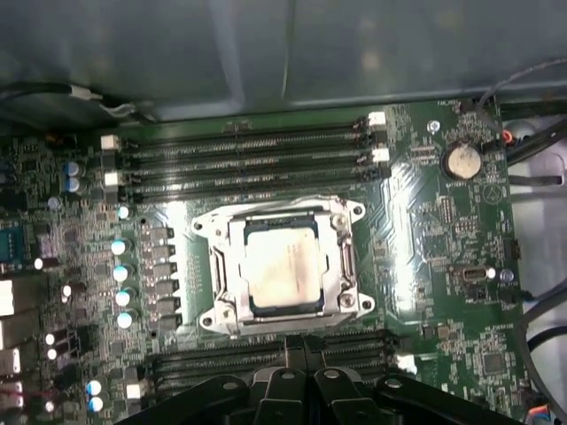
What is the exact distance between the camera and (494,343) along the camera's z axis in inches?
8.31

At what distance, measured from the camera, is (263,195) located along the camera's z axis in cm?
20.7

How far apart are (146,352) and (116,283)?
0.144 feet

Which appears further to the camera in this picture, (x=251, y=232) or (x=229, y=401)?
(x=251, y=232)

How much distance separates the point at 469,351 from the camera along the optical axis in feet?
0.690

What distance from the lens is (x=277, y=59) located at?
14.9 cm

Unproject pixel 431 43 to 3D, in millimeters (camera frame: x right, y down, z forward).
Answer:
(63, -73, 147)

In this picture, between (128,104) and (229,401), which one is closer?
(229,401)

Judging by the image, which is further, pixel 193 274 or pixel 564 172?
pixel 564 172

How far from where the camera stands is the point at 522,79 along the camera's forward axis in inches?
7.77

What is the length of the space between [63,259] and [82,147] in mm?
67

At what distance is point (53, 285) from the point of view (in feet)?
0.662

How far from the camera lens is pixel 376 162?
199 mm

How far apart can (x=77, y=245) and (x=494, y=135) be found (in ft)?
0.848

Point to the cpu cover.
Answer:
[232,232]

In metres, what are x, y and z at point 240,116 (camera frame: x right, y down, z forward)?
(-0.024, -0.060, 0.209)

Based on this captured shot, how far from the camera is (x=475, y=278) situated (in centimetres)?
19.8

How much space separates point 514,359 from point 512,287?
0.143 ft
